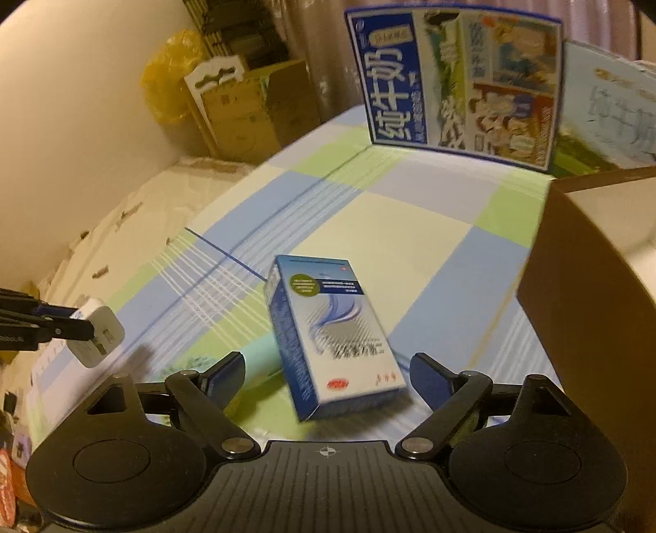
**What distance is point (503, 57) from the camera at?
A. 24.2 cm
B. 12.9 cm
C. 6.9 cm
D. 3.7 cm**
A. 24.2 cm

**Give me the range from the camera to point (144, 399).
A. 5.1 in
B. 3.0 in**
B. 3.0 in

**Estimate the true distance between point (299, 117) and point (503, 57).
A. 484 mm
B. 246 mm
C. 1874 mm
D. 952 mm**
D. 952 mm

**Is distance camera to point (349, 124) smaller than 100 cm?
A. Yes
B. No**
A. Yes

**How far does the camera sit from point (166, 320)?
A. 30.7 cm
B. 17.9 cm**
A. 30.7 cm

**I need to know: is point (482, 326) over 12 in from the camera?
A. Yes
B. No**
B. No

